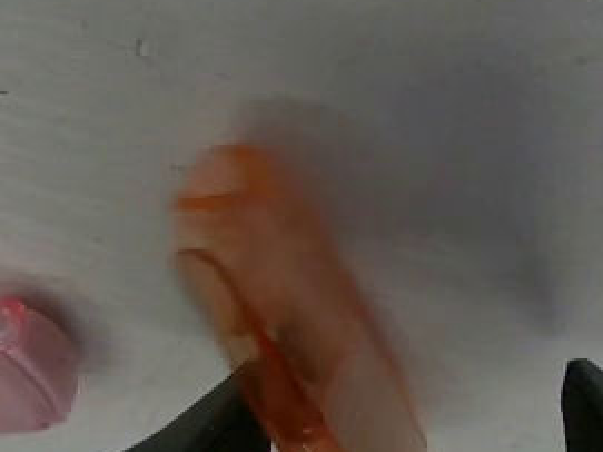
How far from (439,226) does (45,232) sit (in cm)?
5.7

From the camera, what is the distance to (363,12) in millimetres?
104

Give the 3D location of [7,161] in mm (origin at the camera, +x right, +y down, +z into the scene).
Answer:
(-39, -8, 123)

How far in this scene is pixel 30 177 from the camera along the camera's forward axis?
0.125 metres

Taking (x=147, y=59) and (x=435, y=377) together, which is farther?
(x=435, y=377)

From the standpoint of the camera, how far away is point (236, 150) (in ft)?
0.387

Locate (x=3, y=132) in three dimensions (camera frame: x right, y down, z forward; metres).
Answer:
(-0.038, -0.012, 0.119)

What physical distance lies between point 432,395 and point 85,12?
94 millimetres

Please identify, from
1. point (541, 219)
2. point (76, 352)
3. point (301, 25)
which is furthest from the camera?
point (76, 352)

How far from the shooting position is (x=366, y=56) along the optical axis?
0.355ft

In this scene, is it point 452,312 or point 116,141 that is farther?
point 452,312

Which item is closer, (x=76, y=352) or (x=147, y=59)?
(x=147, y=59)

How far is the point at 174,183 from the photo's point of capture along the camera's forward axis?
4.91 inches

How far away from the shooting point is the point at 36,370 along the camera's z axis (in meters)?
0.142

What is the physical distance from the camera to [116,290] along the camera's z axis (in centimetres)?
14.2

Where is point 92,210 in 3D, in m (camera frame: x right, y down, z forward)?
(-0.029, -0.002, 0.129)

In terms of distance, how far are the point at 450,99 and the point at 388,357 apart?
0.179 feet

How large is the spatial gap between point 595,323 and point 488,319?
0.019 metres

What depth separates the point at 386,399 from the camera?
0.475ft

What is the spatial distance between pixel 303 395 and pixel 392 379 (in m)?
0.029

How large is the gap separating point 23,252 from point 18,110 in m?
0.027

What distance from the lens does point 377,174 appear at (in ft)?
0.402

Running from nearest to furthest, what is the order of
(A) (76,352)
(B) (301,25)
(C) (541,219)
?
(B) (301,25) < (C) (541,219) < (A) (76,352)
